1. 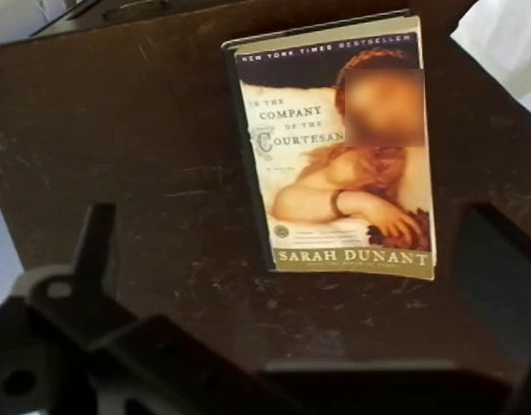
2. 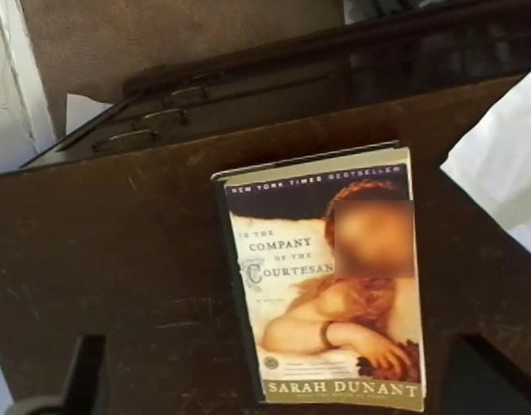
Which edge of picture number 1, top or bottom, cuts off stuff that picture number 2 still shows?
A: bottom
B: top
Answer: B
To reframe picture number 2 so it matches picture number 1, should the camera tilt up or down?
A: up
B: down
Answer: B
